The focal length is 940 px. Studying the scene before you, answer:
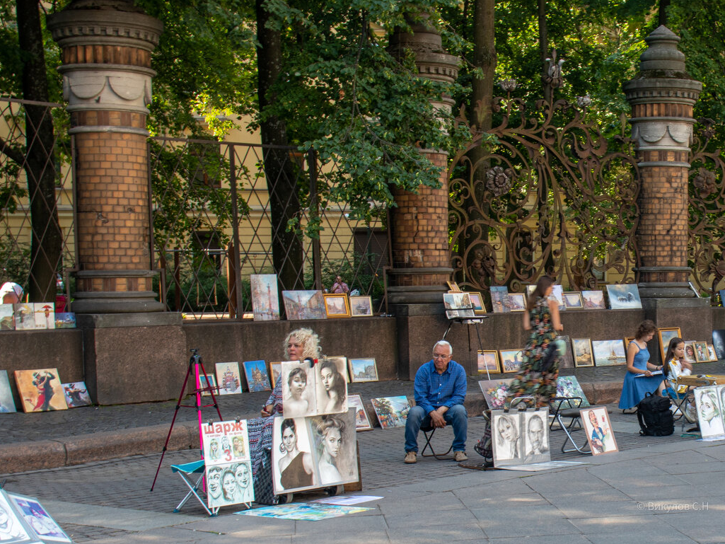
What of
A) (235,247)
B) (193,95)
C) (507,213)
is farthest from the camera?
(193,95)

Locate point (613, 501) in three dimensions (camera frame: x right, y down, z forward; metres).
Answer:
(1.87, 1.71, 7.02)

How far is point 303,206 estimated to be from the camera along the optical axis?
48.1ft

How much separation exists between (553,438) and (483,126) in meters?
7.83

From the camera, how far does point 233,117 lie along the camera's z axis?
3034 cm

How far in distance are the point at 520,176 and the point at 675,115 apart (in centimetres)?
323

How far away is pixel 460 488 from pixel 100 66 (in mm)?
6829

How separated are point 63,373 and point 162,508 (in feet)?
14.3

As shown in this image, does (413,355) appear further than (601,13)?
No

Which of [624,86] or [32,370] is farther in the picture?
[624,86]

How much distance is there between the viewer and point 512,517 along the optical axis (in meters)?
6.54

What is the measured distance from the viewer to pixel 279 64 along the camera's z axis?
1568cm

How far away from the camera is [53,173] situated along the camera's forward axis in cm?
1392

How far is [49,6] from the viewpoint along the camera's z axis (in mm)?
29381

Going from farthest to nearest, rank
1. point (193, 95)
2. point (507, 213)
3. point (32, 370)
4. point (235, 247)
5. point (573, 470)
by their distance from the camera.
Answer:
1. point (193, 95)
2. point (507, 213)
3. point (235, 247)
4. point (32, 370)
5. point (573, 470)

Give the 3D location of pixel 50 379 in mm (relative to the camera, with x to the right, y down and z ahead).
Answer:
(-3619, 1247, 10855)

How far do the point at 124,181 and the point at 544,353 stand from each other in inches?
218

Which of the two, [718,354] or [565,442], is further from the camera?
[718,354]

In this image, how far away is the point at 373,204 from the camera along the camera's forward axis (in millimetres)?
13586

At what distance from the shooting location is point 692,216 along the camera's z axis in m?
18.1

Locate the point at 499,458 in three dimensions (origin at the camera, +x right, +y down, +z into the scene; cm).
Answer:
(126, 171, 860)

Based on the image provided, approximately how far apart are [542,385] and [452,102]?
6.46 meters

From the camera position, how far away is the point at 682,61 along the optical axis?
16.8 m
